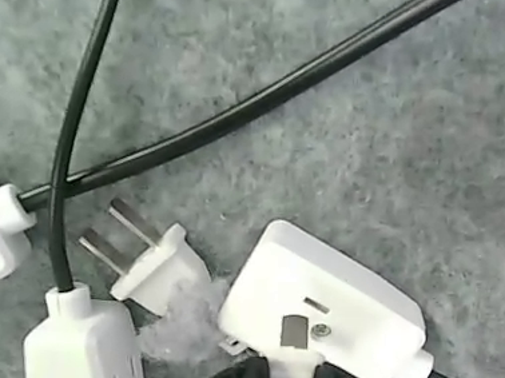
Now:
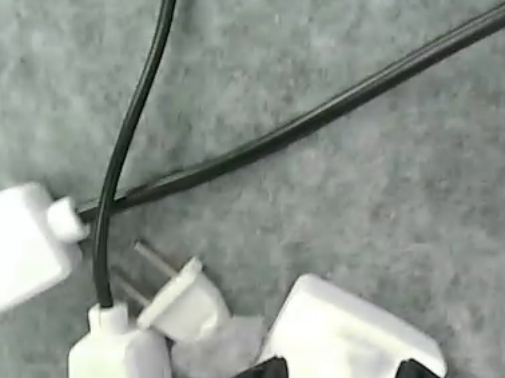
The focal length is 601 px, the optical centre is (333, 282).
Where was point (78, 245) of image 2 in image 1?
[24, 233]
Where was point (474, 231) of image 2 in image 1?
[457, 215]
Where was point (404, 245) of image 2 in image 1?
[378, 231]
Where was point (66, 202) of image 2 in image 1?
[6, 190]
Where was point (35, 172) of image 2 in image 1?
out of view
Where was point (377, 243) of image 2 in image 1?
[352, 229]
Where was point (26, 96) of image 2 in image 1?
out of view
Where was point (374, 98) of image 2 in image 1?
[346, 67]
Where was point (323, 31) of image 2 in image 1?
out of view
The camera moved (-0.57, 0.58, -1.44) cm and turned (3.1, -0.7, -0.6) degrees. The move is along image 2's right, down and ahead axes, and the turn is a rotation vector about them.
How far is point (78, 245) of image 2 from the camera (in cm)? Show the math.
Same point in image 1: (24, 233)
Lens distortion: small
Without the rotation = (24, 233) rotated by (-3.1, 0.7, 0.6) degrees = (35, 263)
Disparity in x = 35 - 78 = -43 px
Pixels from centre = 35 - 333 = -298 px
Depth = (focal length * move right - pixels from centre * move ahead) / disparity = (601 * (-0.57) - (-298) * (-1.44)) / (-43) = (-342.57 - 429.12) / (-43) = -771.69 / (-43) = 17.9 cm
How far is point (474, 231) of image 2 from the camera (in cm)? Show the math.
Same point in image 1: (457, 215)
Lens distortion: small
Without the rotation = (457, 215) rotated by (-3.1, 0.7, 0.6) degrees = (465, 249)
Disparity in y = 249 - 231 = 18 px
Pixels from centre = 249 - 282 = -33 px
Depth = (focal length * move down - pixels from centre * move ahead) / disparity = (601 * 0.58 - (-33) * (-1.44)) / 18 = (348.58 - 47.52) / 18 = 301.06 / 18 = 16.7 cm
